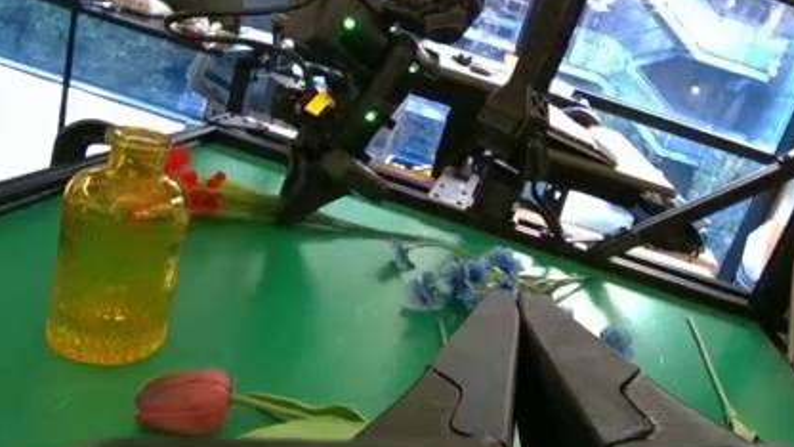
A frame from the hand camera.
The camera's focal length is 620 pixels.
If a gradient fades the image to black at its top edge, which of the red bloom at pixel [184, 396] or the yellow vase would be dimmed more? the yellow vase
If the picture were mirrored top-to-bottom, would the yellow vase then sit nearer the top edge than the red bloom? no
